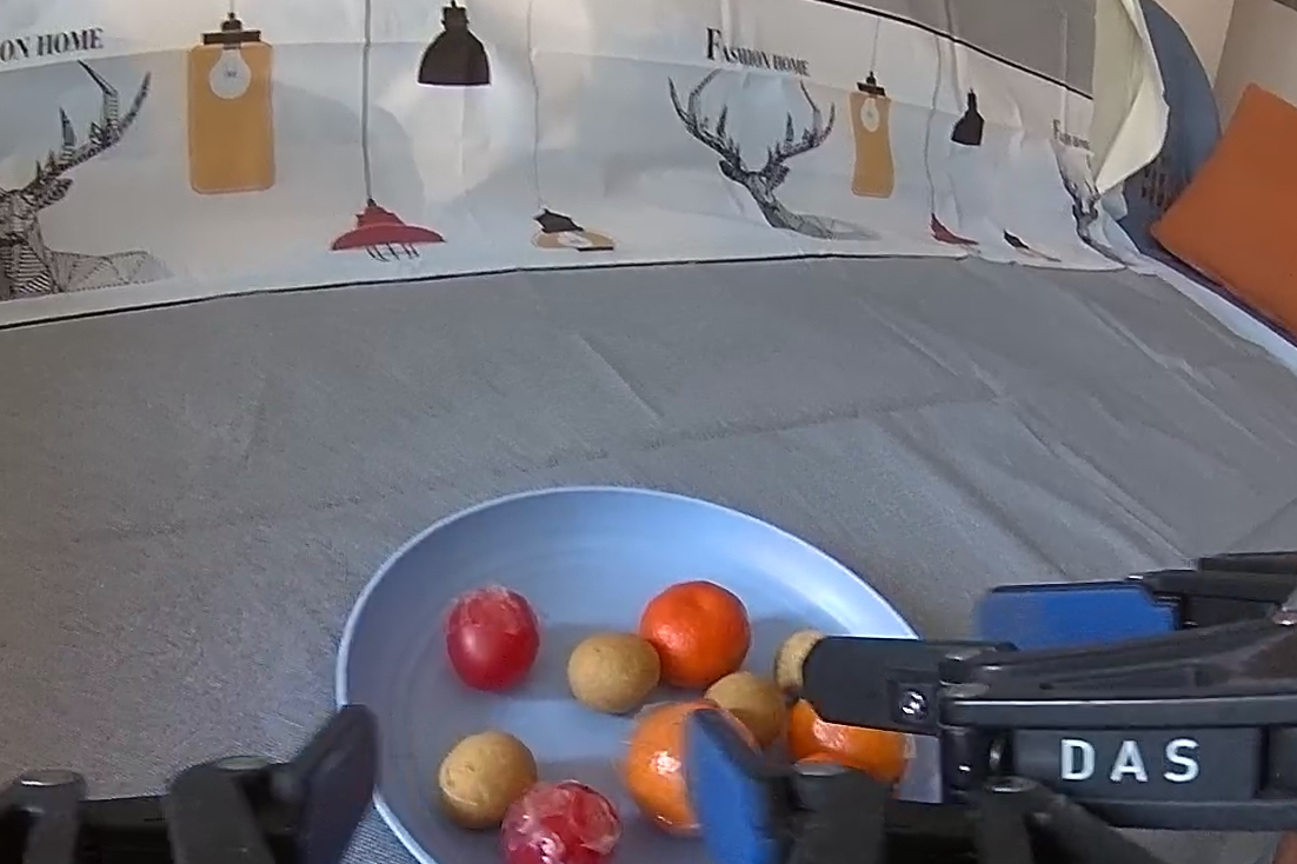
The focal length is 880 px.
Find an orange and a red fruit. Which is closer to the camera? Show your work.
Orange: at (692, 624), depth: about 28.0 cm
Red fruit: at (561, 826), depth: about 21.0 cm
Compare the depths: 21.0 < 28.0
Answer: red fruit
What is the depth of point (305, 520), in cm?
34.2
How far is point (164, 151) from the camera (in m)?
0.525
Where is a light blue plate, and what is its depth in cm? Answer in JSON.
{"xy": [589, 555], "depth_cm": 33.2}
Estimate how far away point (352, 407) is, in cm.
41.3
